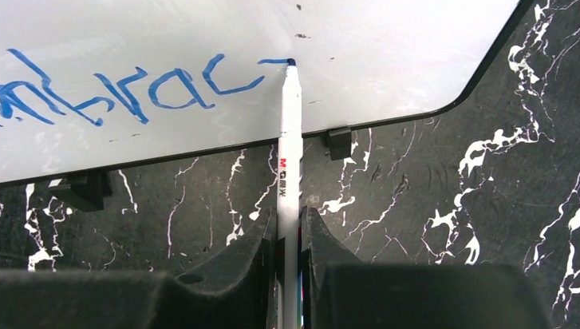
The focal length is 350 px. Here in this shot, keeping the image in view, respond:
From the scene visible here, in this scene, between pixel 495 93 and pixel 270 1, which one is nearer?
pixel 270 1

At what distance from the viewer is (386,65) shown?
0.148 meters

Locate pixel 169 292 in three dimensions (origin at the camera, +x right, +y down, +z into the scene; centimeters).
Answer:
(-1.4, 1.4, 3.9)

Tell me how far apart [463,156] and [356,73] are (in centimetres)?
13.5

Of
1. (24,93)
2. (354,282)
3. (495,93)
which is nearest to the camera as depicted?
(354,282)

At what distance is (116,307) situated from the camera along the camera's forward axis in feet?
0.104

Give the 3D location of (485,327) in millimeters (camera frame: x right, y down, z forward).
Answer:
(17, 14, 29)

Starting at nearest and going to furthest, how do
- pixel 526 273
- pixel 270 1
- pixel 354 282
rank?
pixel 354 282
pixel 270 1
pixel 526 273

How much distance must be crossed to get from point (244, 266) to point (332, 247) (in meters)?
0.027

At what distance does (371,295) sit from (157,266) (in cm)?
24.5

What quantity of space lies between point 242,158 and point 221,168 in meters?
0.016

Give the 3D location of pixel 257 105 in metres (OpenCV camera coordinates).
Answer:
(-0.015, -0.028, 0.165)

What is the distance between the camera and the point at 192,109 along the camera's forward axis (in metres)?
0.162

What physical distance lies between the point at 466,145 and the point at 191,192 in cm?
19.4

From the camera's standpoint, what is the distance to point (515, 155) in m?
0.243

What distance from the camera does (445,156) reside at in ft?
0.789

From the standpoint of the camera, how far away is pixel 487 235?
255mm

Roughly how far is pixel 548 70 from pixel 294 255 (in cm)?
22.8

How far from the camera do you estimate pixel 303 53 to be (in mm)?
135

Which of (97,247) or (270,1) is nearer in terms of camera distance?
(270,1)

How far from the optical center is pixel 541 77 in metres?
0.232

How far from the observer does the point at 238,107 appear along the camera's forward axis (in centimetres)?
16.5

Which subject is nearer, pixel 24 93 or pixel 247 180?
pixel 24 93
